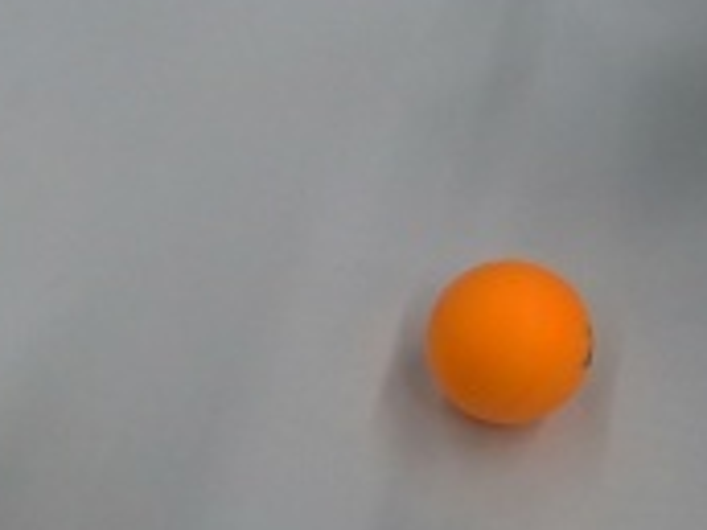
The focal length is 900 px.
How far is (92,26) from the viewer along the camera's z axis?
346mm

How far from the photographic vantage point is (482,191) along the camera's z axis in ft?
0.93

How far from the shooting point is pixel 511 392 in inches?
8.17

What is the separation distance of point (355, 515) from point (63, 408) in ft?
0.29

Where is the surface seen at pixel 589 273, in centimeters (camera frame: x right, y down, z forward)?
(6.7, 0.3, 26.2)

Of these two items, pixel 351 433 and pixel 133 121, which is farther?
pixel 133 121

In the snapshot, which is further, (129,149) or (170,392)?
(129,149)

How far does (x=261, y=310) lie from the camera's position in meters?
0.26

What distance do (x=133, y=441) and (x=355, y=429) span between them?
6.0 cm

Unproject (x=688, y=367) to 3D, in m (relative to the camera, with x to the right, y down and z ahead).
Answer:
(0.088, 0.027, 0.241)

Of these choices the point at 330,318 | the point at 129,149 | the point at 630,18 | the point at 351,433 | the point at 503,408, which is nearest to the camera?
the point at 503,408

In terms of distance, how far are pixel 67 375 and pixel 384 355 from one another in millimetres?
90

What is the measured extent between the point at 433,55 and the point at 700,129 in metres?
0.09

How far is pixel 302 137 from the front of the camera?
30.2cm

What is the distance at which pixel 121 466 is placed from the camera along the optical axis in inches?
9.09

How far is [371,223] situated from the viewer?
0.908 ft

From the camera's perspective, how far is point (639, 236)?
269 mm

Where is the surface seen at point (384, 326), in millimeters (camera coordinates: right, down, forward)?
(8, 18, 254)

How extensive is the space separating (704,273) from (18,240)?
0.682ft

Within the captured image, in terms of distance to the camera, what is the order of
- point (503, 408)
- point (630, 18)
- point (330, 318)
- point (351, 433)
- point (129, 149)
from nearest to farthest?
point (503, 408), point (351, 433), point (330, 318), point (129, 149), point (630, 18)

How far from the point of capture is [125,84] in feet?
1.06

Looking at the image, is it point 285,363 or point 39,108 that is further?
point 39,108
